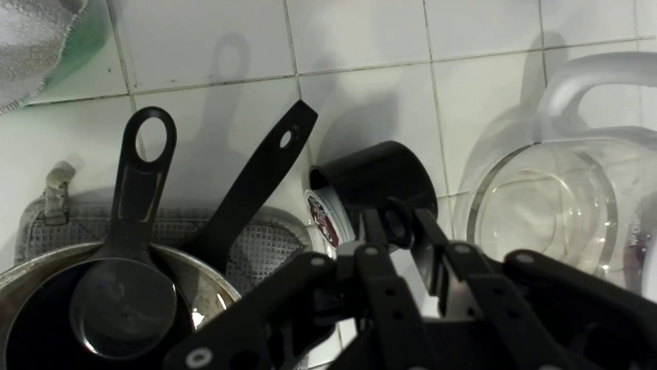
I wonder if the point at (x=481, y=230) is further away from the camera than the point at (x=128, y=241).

Yes

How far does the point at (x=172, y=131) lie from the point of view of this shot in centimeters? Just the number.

19.0

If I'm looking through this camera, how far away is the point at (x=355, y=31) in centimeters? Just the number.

28.1

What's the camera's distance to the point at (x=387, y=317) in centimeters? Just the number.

8.8

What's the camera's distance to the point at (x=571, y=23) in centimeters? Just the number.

33.1

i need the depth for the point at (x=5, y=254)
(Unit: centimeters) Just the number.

23.3

